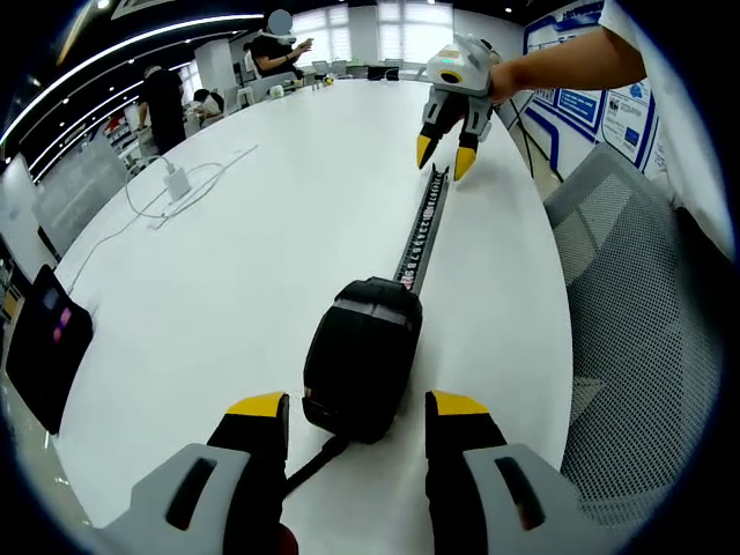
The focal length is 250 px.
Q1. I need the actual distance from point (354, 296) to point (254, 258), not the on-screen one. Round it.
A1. 7 in.

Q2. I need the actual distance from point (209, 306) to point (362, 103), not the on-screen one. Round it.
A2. 33 in.

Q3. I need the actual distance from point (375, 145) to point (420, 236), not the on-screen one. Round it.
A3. 11 in.

